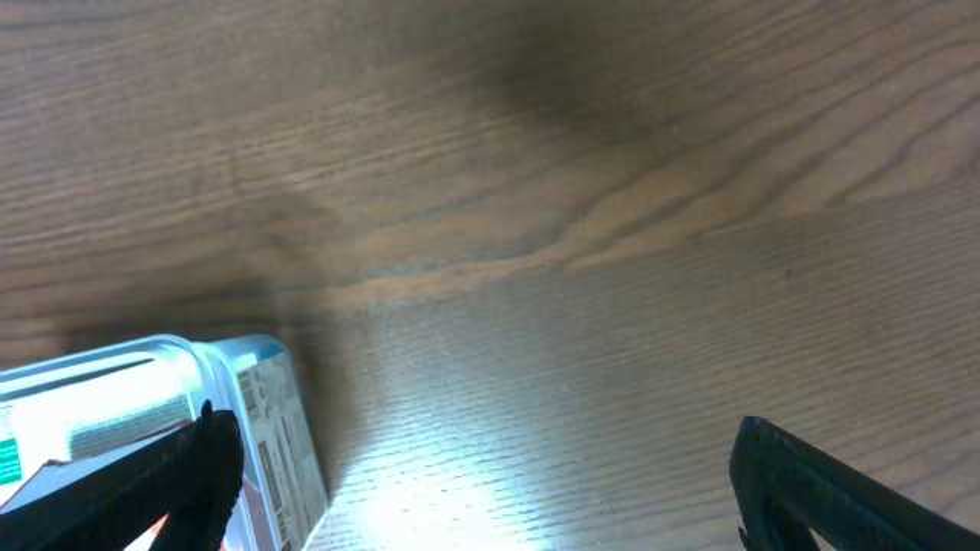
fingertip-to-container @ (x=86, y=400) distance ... 217 mm
